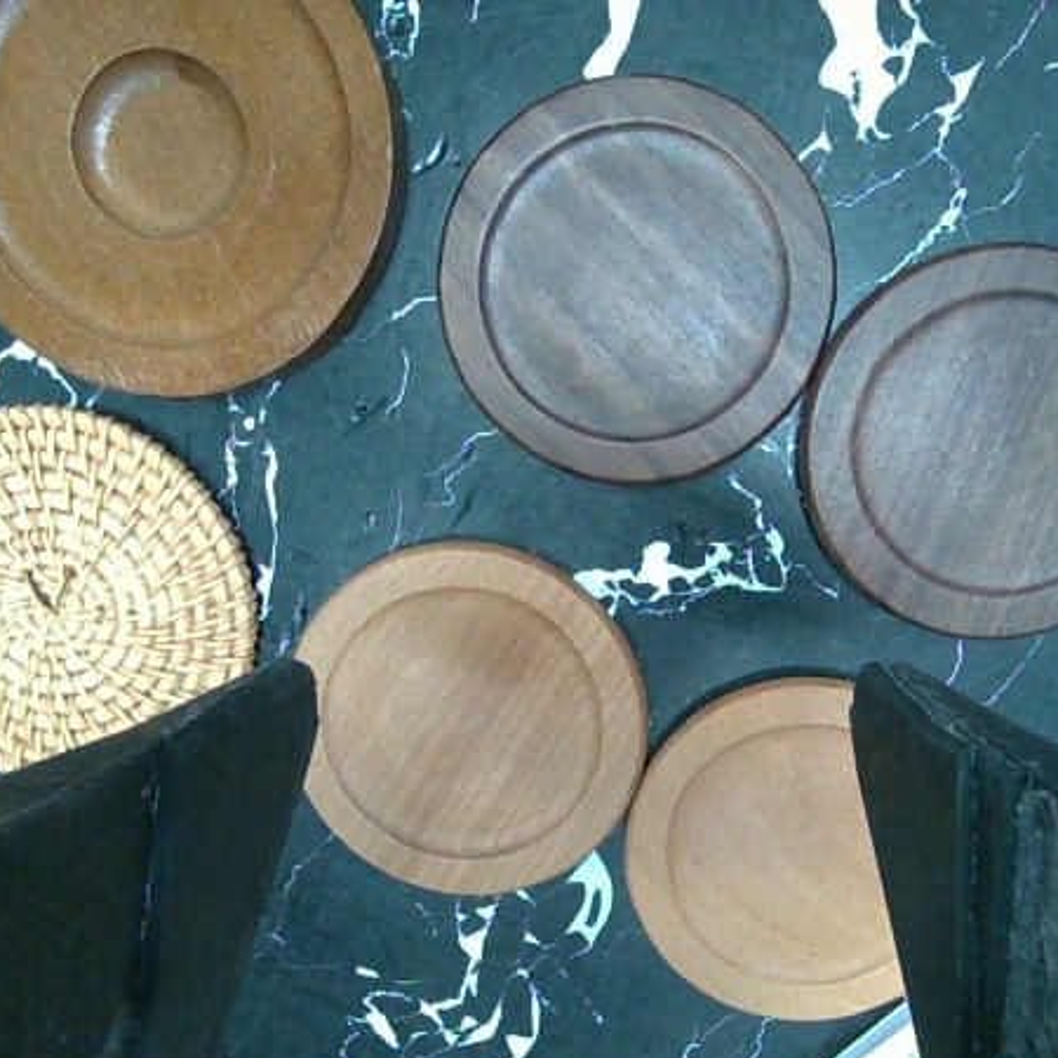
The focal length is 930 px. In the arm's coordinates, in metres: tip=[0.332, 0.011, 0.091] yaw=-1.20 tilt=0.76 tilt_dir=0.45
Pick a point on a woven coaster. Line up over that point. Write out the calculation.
Woven coaster: at (69, 593)
Going straight down, the gripper lands at: (614, 601)
Error right in the picture ≈ -0.134 m
Error up in the picture ≈ 0.001 m
Picture right, in the arm's axes = (cos(yaw), sin(yaw)) = (cos(-1.20), sin(-1.20)) = (0.362, -0.932)
Picture up, in the arm's axes = (-sin(yaw), cos(yaw)) = (0.932, 0.362)
Move = error right · picture right + error up · picture up = -0.134 · (0.362, -0.932) + 0.001 · (0.932, 0.362) = (-0.048, 0.125) m
Target = tip + move = (0.332, 0.011) + (-0.048, 0.125) = (0.284, 0.136) m
Distance to move = √((-0.048)² + 0.125²) = 0.134 m
Lined up before moving (within 0.02 m)? 0.134 ≥ 0.02, so no
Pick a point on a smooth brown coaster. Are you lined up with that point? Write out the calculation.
Smooth brown coaster: at (638, 280)
Going straight down, the gripper lands at: (614, 601)
Error right in the picture ≈ 0.007 m
Error up in the picture ≈ 0.075 m
Picture right, in the arm's axes = (cos(yaw), sin(yaw)) = (cos(-1.20), sin(-1.20)) = (0.362, -0.932)
Picture up, in the arm's axes = (-sin(yaw), cos(yaw)) = (0.932, 0.362)
Move = error right · picture right + error up · picture up = 0.007 · (0.362, -0.932) + 0.075 · (0.932, 0.362) = (0.072, 0.021) m
Target = tip + move = (0.332, 0.011) + (0.072, 0.021) = (0.404, 0.032) m
Distance to move = √(0.072² + 0.021²) = 0.075 m
Lined up (within 0.02 m)? 0.075 ≥ 0.02, so no
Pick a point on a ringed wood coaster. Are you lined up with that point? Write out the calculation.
Ringed wood coaster: at (480, 694)
Going straight down, the gripper lands at: (614, 601)
Error right in the picture ≈ -0.031 m
Error up in the picture ≈ -0.022 m
Picture right, in the arm's axes = (cos(yaw), sin(yaw)) = (cos(-1.20), sin(-1.20)) = (0.362, -0.932)
Picture up, in the arm's axes = (-sin(yaw), cos(yaw)) = (0.932, 0.362)
Move = error right · picture right + error up · picture up = -0.031 · (0.362, -0.932) + (-0.022) · (0.932, 0.362) = (-0.032, 0.021) m
Target = tip + move = (0.332, 0.011) + (-0.032, 0.021) = (0.300, 0.032) m
Distance to move = √((-0.032)² + 0.021²) = 0.038 m
Lined up (within 0.02 m)? 0.038 ≥ 0.02, so no
